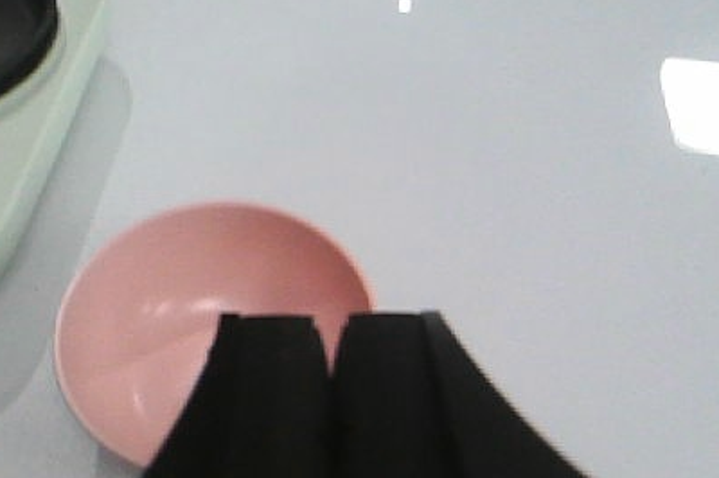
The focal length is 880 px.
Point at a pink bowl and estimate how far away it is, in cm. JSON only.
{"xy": [146, 300], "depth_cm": 41.7}
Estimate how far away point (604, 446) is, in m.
0.410
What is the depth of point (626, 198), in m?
0.514
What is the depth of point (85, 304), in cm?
38.7
